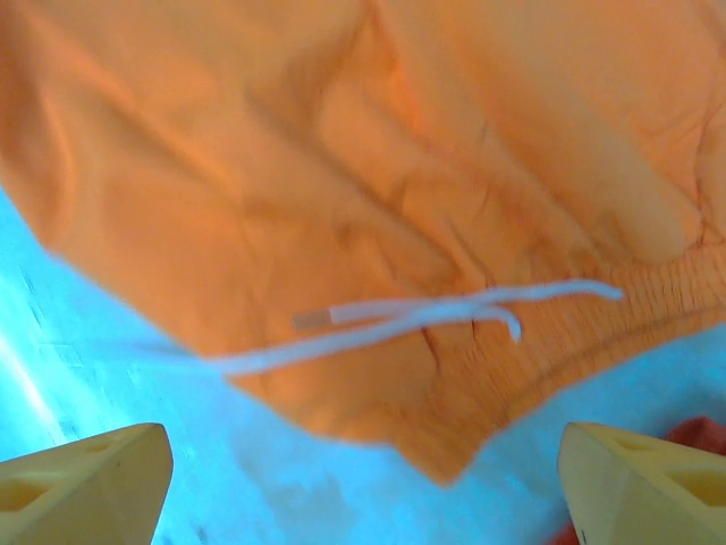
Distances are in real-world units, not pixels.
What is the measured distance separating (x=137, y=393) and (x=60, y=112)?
5.91 inches

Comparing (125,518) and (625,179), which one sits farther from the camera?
(625,179)

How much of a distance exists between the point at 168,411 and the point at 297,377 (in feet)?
0.219

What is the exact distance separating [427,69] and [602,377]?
213 mm

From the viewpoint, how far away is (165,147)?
0.237 meters

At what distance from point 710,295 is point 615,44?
0.588ft

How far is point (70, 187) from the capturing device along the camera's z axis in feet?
0.749

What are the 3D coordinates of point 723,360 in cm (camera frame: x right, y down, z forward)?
(23.9, 5.5, 29.3)

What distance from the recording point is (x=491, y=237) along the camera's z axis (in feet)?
0.880

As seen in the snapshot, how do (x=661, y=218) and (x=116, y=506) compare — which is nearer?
(x=116, y=506)

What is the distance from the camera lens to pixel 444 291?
261mm

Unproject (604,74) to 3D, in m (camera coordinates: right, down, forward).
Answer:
(0.158, -0.133, 0.289)

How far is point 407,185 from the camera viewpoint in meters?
0.260

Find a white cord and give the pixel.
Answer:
[431,308]

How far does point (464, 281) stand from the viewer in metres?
0.264

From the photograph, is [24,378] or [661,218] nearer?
[24,378]

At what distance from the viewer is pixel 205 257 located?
0.236m

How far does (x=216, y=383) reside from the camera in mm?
230
